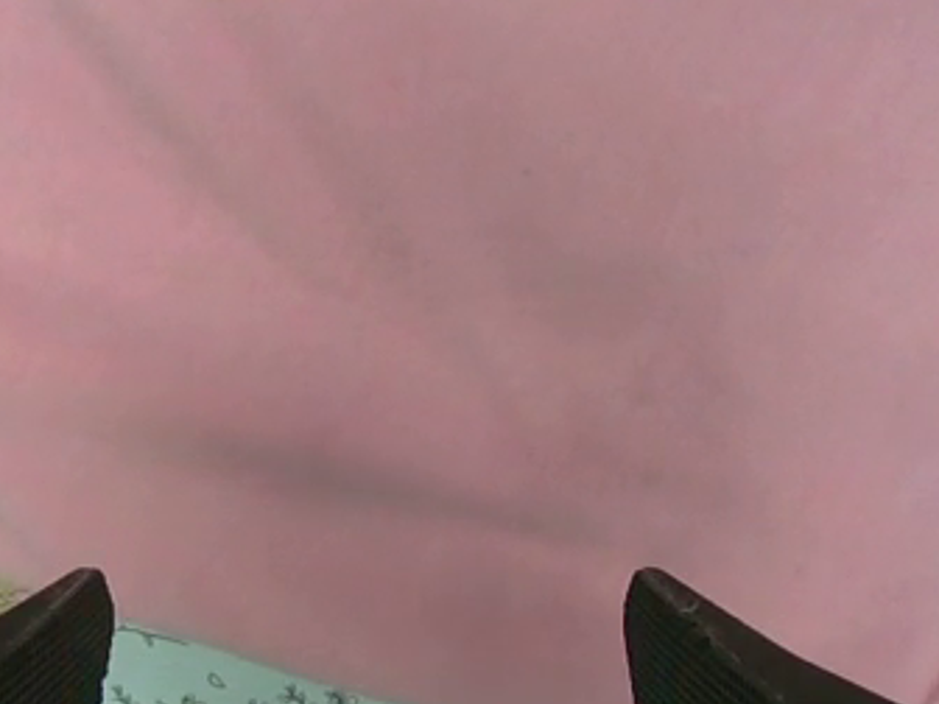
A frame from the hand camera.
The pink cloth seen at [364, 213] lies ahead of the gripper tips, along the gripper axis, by 3.3 in.
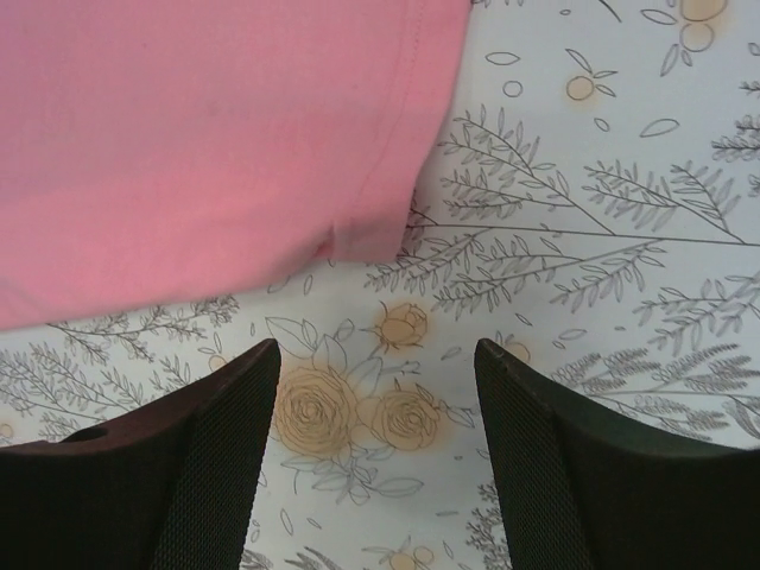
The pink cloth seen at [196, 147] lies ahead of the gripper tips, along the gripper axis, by 3.6 in.
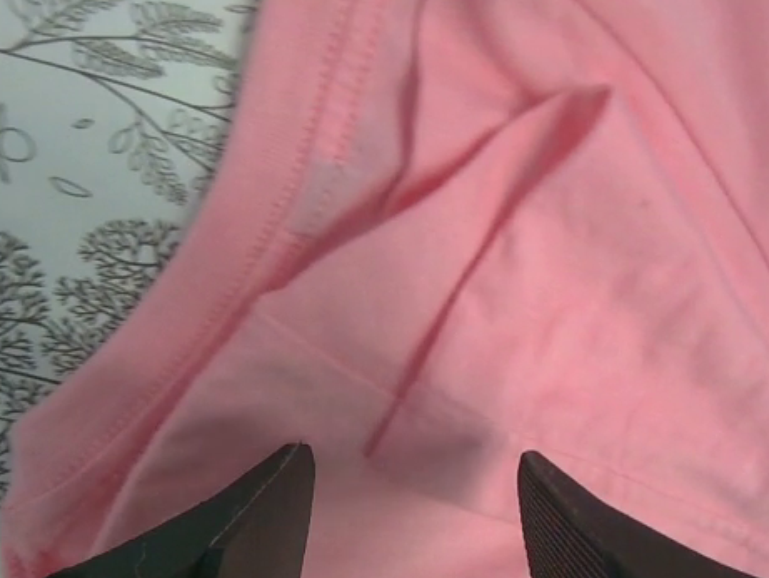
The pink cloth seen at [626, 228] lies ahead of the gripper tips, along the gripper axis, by 1.6 in.
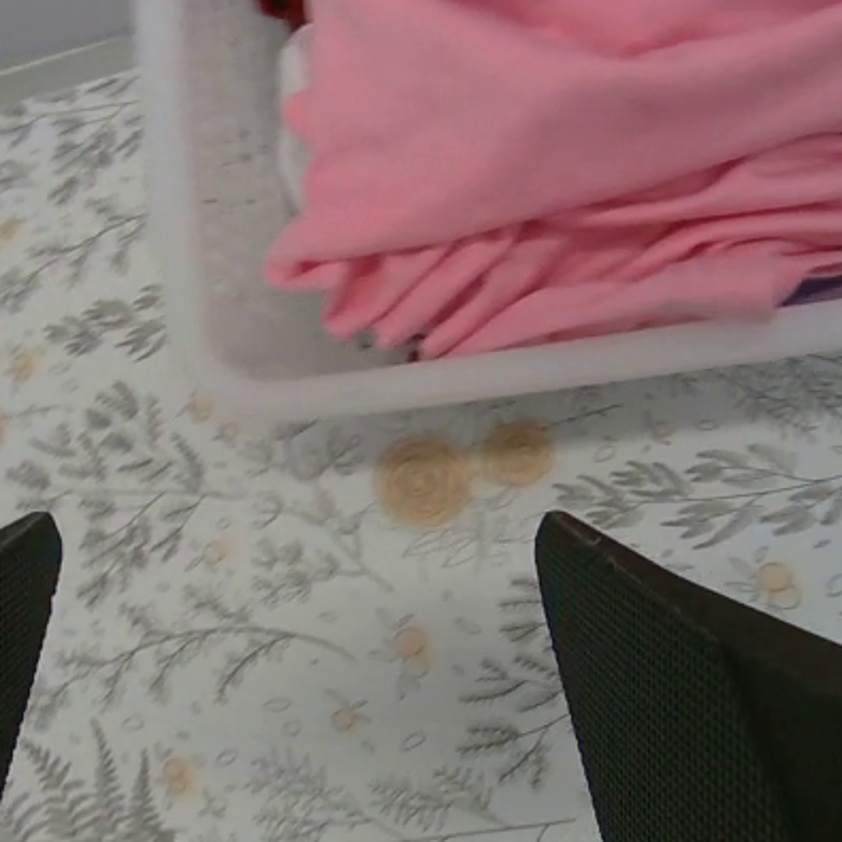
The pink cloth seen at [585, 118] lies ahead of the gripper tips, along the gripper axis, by 5.0 in.
